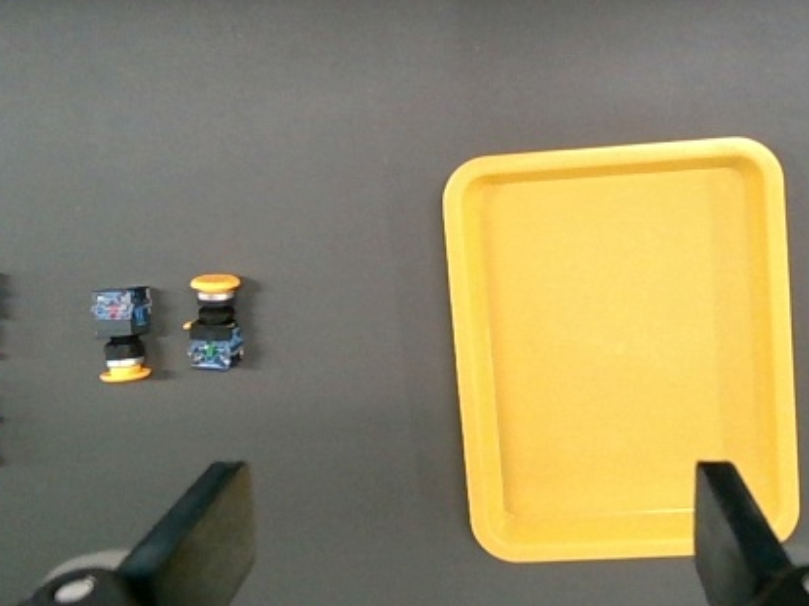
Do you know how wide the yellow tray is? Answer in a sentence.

The real-world width of the yellow tray is close to 26.3 cm.

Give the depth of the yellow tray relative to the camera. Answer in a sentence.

The yellow tray is at a depth of 61.9 cm.

